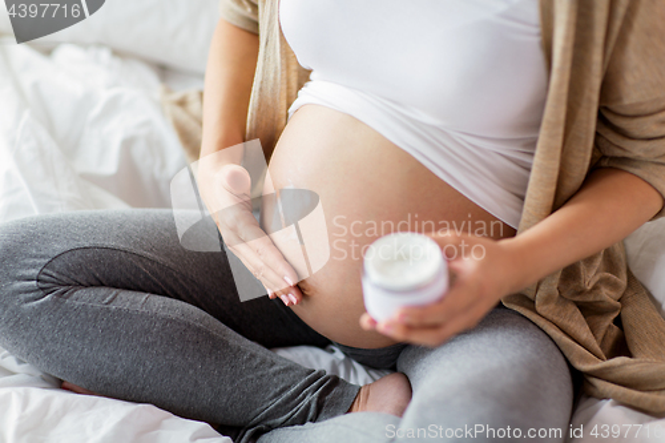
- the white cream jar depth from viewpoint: 535mm.
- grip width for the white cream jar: 75mm.
